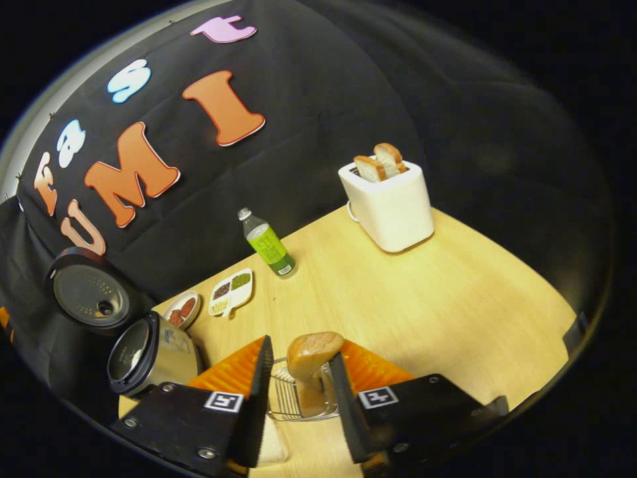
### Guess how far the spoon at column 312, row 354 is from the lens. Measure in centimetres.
11 centimetres or so.

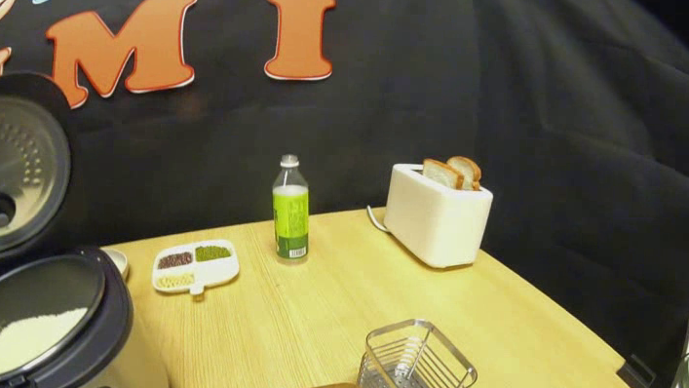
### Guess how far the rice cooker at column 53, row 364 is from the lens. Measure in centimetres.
11 centimetres or so.

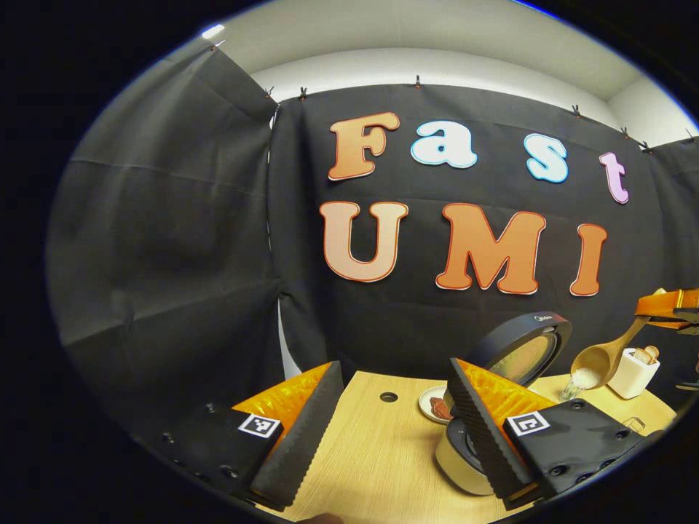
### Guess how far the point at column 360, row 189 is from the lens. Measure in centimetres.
79 centimetres or so.

